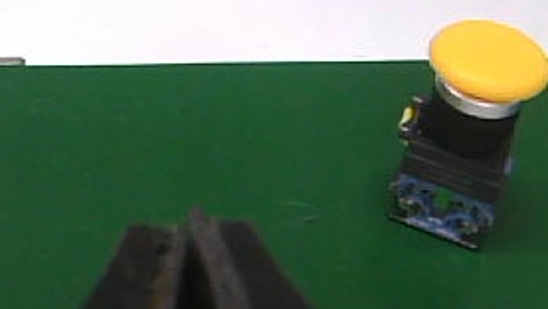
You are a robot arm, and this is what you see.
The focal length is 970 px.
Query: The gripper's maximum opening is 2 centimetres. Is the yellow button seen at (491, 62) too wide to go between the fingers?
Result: yes
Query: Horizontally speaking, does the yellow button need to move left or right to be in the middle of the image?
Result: left
